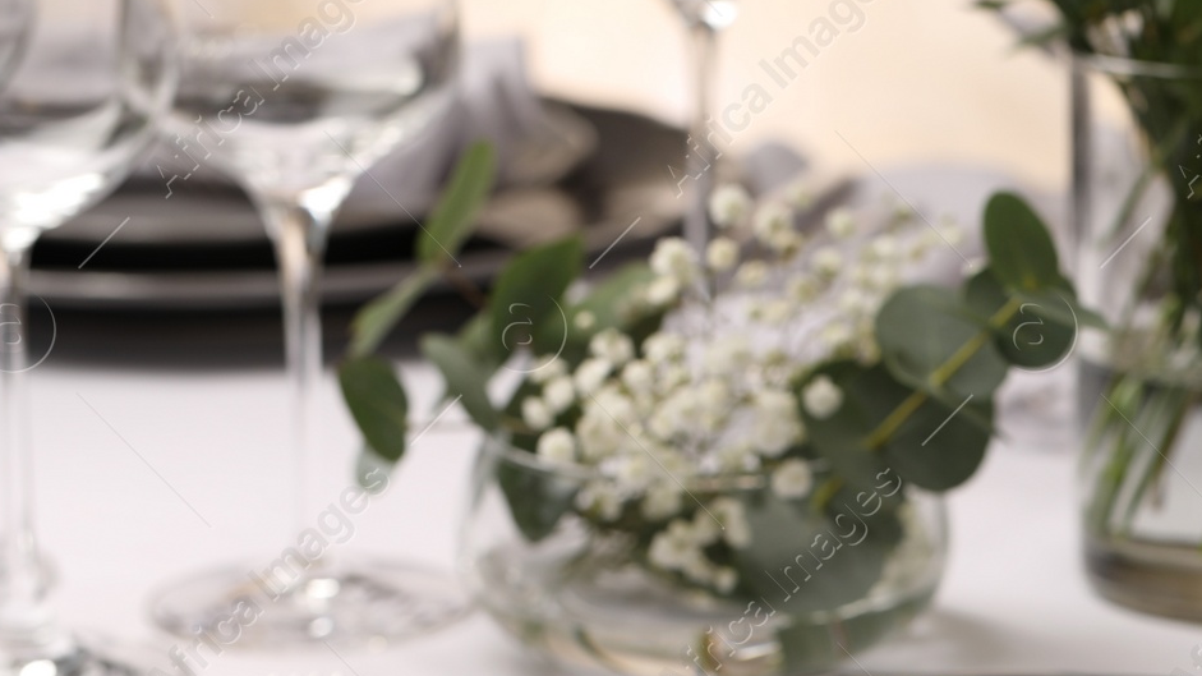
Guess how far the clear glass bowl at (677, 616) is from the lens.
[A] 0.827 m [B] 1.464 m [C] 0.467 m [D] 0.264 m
[A] 0.827 m
